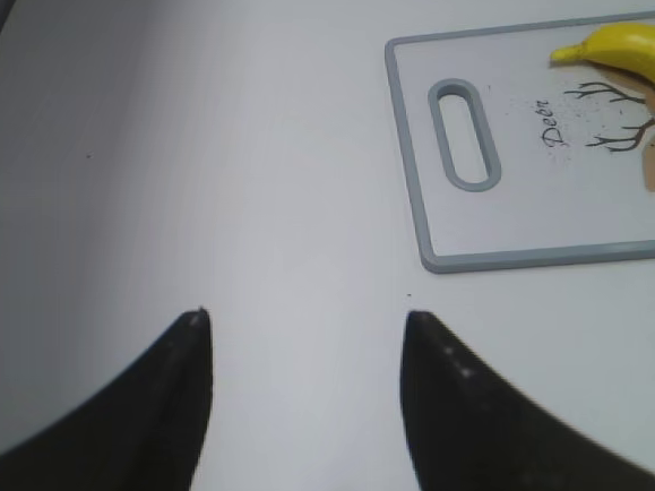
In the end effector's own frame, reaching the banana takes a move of 24.6 cm right, 3.7 cm up and 34.4 cm forward.
